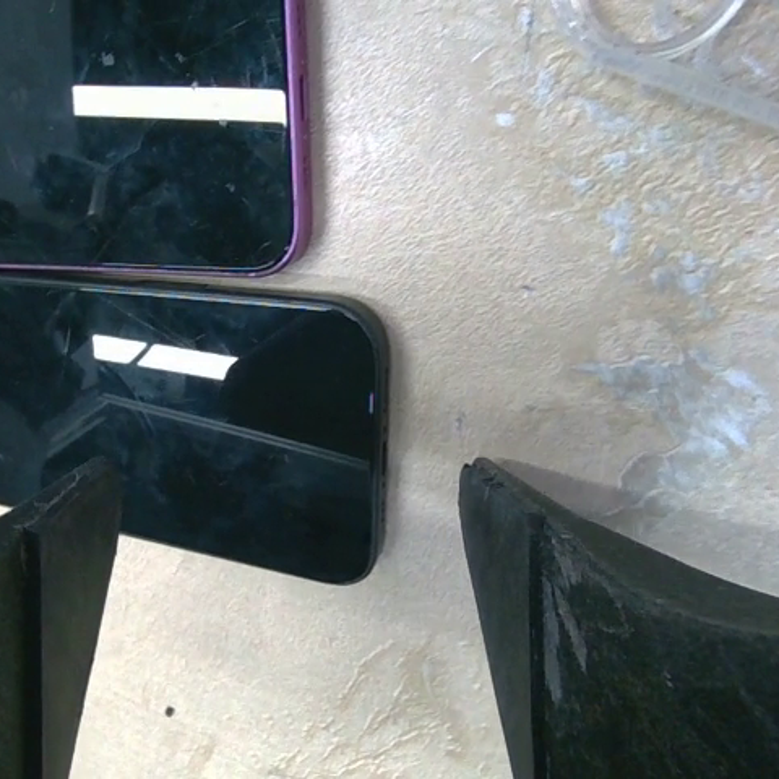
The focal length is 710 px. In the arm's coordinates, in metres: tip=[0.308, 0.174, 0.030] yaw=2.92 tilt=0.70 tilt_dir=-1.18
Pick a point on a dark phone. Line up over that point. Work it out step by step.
Dark phone: pixel (215, 388)
Where the gripper would land: (314, 451)
Gap right in the picture ≈ -0.025 m
Gap up in the picture ≈ 0.012 m
Picture right, in the arm's axes = (cos(yaw), sin(yaw)) = (cos(2.92), sin(2.92)) = (-0.976, 0.220)
Picture up, in the arm's axes = (-sin(yaw), cos(yaw)) = (-0.220, -0.976)
Move = gap right * picture right + gap up * picture up = -0.025 * (-0.976, 0.220) + 0.012 * (-0.220, -0.976) = (0.022, -0.017) m
New position = tip + move = (0.308, 0.174) + (0.022, -0.017) = (0.330, 0.157) m
Distance to move = sqrt(0.022^2 + (-0.017)^2) = 0.028 m
Lined up to begin with (within 0.02 m)? 0.028 >= 0.02, so no
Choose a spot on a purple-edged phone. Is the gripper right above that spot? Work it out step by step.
Purple-edged phone: pixel (43, 133)
Where the gripper would land: (314, 451)
Gap right in the picture ≈ -0.066 m
Gap up in the picture ≈ 0.068 m
Picture right, in the arm's axes = (cos(yaw), sin(yaw)) = (cos(2.92), sin(2.92)) = (-0.976, 0.220)
Picture up, in the arm's axes = (-sin(yaw), cos(yaw)) = (-0.220, -0.976)
Move = gap right * picture right + gap up * picture up = -0.066 * (-0.976, 0.220) + 0.068 * (-0.220, -0.976) = (0.049, -0.081) m
New position = tip + move = (0.308, 0.174) + (0.049, -0.081) = (0.357, 0.093) m
Distance to move = sqrt(0.049^2 + (-0.081)^2) = 0.095 m
Lined up (within 0.02 m)? 0.095 >= 0.02, so no
